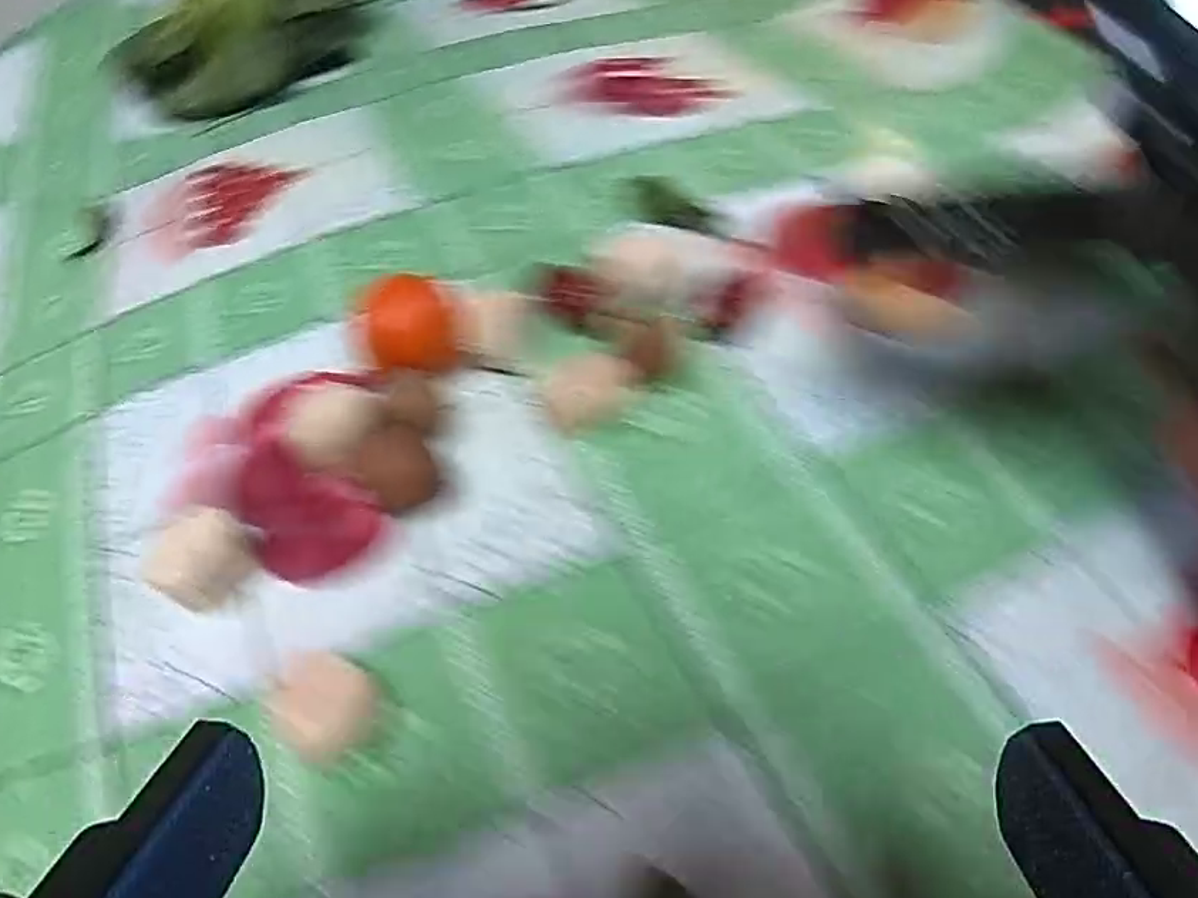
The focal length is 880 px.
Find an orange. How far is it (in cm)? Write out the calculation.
Position in the image: (407, 323)
Opposite edges: (357, 323), (456, 323)
Size in pixels = 456 − 357 = 99 px
True size ≈ 2.9 cm
Distance = focal length × true size ÷ size in pixels = 880 × 2.9 ÷ 99 = 25.8 cm
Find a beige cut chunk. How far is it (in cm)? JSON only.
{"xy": [201, 561], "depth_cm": 20.4}
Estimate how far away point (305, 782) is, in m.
0.179
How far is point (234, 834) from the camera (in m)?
0.097
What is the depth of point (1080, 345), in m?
0.273
